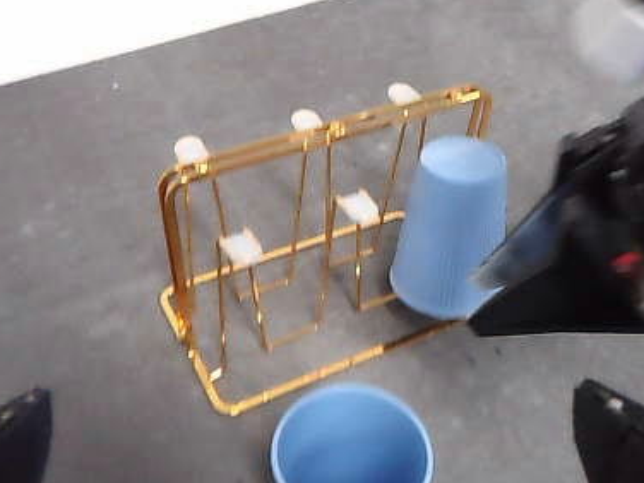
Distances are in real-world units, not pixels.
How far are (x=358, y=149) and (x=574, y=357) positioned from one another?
0.282 metres

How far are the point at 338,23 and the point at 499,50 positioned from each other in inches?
7.23

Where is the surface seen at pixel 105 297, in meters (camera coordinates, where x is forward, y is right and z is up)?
(0.605, -0.169, -0.044)

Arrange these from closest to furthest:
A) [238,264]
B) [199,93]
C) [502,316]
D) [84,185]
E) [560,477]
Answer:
1. [502,316]
2. [238,264]
3. [560,477]
4. [84,185]
5. [199,93]

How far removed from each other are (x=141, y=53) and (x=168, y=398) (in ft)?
1.442

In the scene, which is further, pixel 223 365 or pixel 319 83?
pixel 319 83

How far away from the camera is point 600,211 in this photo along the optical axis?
1.162ft

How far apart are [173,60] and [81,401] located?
1.391 ft

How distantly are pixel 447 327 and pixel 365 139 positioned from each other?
233 millimetres

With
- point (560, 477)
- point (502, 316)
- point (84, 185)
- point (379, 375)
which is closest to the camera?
point (502, 316)

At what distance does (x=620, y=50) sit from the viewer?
1.062 ft

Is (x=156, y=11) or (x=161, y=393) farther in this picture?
(x=156, y=11)

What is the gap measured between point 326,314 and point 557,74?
413 mm

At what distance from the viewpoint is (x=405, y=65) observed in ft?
2.745

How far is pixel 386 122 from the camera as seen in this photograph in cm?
49.5

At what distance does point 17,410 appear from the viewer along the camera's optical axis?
0.117m

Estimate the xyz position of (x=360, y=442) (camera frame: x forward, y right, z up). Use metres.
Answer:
(0.451, 0.022, -0.117)

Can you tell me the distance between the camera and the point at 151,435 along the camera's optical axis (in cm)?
52.3

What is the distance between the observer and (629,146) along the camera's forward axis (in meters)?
0.347

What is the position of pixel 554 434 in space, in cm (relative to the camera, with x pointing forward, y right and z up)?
(53.3, 15.9, -13.2)

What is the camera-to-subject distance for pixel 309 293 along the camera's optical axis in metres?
0.614

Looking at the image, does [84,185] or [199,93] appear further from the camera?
[199,93]

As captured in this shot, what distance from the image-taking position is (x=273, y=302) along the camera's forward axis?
1.992 feet
